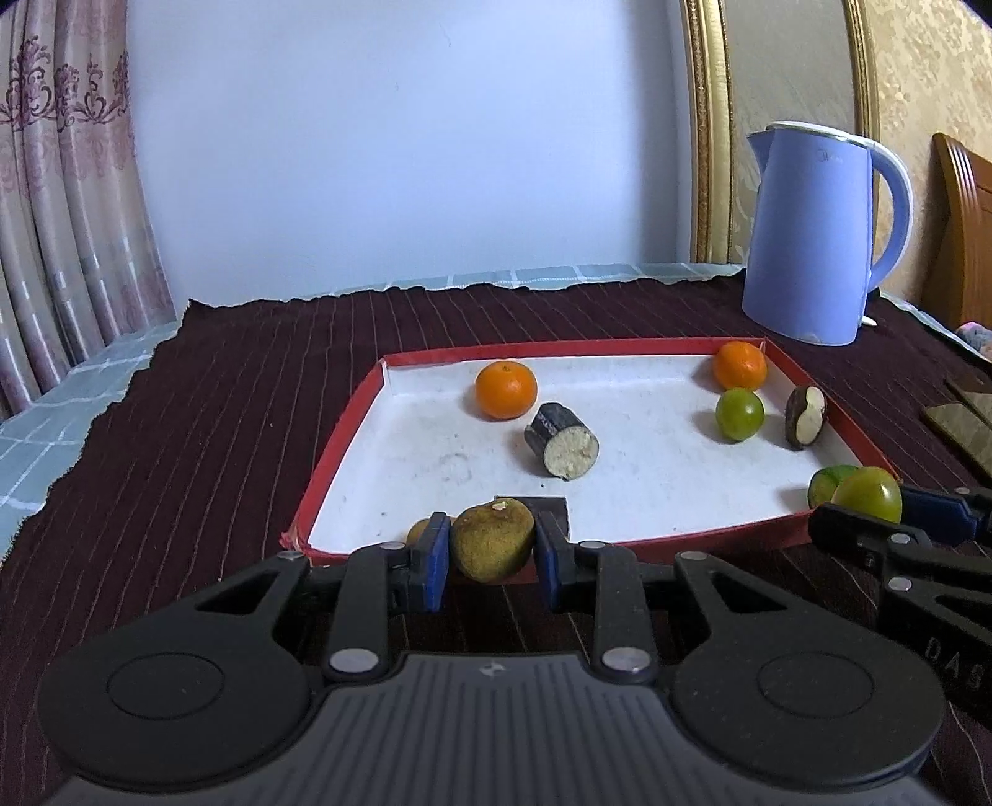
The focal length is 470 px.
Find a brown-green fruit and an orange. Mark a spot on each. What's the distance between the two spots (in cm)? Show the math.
Brown-green fruit: pixel (490, 535), depth: about 13.4 cm
Orange: pixel (504, 384), depth: about 30.1 cm
Difference across the image: about 5.5 cm
Depth difference = 30.1 - 13.4 = 16.7 cm
Total distance = sqrt(difference across the image^2 + depth difference^2) = sqrt(5.5^2 + 16.7^2) = 17.6 cm
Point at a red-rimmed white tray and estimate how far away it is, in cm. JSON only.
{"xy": [411, 449], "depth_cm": 29.6}
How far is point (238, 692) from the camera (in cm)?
4.8
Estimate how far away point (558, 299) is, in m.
0.510
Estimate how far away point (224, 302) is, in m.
0.942
